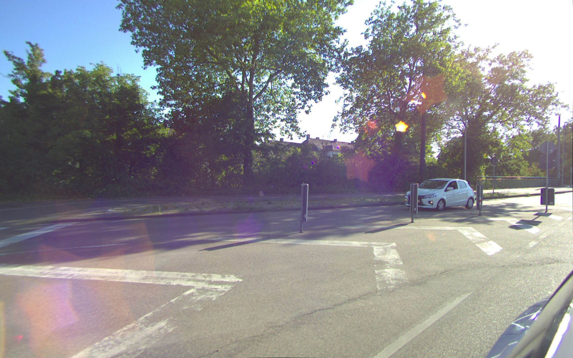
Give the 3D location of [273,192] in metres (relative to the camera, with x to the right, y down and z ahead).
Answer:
(-0.59, 1.07, 19.69)

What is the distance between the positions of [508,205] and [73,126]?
24.1 m

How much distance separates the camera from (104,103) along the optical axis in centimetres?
1774

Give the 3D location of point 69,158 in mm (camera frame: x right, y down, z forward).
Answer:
(-12678, -973, 17597)

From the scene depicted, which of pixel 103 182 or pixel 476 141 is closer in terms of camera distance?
pixel 103 182

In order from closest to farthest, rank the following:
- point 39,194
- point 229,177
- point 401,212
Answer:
point 401,212 < point 39,194 < point 229,177

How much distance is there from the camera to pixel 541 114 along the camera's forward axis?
80.5 ft

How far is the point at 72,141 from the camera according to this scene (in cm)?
1557

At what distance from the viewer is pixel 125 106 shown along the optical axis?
18786 millimetres

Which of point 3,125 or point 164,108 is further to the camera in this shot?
point 164,108

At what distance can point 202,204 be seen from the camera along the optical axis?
13.5 m

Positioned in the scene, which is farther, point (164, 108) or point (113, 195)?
point (164, 108)

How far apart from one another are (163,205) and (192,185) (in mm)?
5339

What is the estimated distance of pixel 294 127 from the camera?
856 inches

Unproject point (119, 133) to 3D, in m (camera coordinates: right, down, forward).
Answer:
(-10.82, -2.68, 19.64)

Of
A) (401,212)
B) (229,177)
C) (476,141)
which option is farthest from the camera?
(476,141)

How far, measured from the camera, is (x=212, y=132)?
18102 millimetres

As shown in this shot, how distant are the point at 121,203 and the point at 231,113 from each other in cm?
766

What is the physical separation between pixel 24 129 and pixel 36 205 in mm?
6586

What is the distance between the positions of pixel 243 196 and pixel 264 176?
360 centimetres

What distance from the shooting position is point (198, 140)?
59.9ft

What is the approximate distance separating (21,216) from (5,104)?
11705 mm

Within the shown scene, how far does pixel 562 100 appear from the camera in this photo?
26.4 metres
